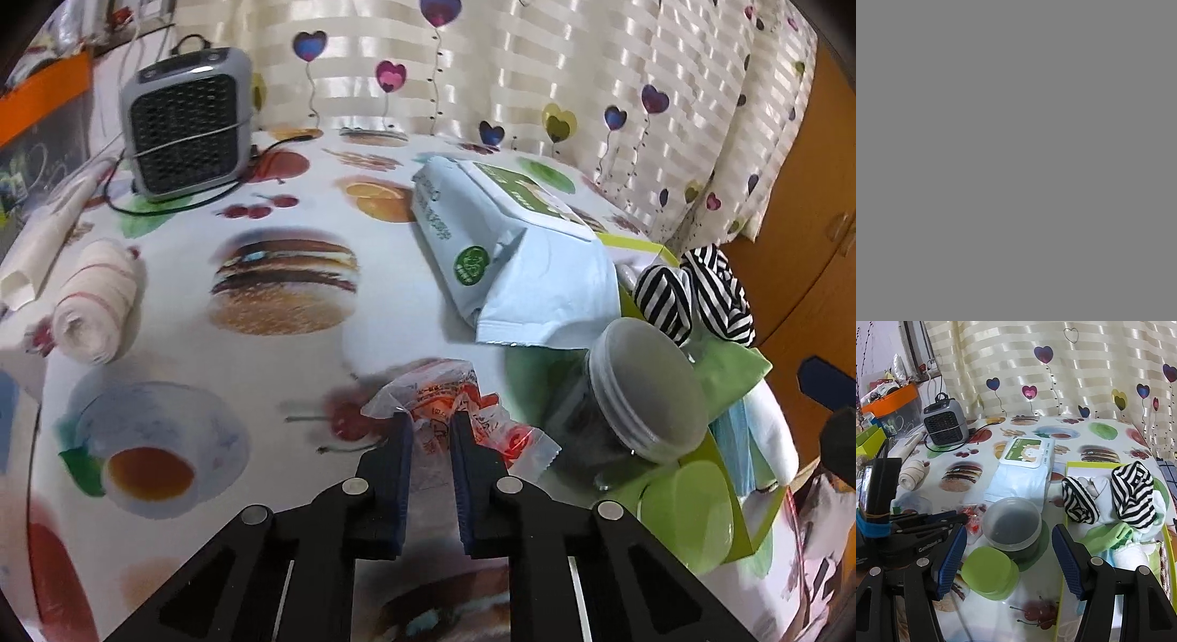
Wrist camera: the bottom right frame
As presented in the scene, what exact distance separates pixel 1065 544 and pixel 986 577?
0.095 meters

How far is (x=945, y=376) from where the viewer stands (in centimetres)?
50.4

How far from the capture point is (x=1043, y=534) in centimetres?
23.9

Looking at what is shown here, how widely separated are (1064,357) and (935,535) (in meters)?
0.561

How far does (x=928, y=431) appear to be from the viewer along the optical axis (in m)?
0.421

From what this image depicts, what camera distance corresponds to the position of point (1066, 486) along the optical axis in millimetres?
213

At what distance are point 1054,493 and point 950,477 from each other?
0.734ft

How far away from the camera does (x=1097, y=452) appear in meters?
0.364

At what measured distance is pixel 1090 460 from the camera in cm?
34.8

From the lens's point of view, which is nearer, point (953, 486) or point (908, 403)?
point (953, 486)

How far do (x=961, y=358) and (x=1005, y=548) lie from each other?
1.958 feet

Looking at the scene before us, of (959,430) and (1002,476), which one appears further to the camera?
(959,430)

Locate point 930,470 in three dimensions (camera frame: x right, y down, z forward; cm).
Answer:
(-21.6, -2.8, 39.7)

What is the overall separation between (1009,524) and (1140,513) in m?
0.153

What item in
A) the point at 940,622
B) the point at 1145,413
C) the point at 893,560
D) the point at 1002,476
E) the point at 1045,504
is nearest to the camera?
the point at 893,560

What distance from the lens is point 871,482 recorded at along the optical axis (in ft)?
0.357

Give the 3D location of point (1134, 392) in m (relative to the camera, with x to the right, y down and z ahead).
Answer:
(0.370, -0.275, 0.390)

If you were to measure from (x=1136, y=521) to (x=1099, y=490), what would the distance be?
2.81 inches

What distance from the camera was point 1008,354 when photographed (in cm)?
44.4

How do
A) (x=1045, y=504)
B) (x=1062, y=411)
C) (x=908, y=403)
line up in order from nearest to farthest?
(x=1045, y=504)
(x=1062, y=411)
(x=908, y=403)

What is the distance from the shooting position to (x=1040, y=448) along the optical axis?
28.9cm

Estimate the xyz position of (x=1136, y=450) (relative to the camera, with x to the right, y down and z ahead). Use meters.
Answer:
(0.298, -0.077, 0.350)

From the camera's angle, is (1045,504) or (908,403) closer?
(1045,504)
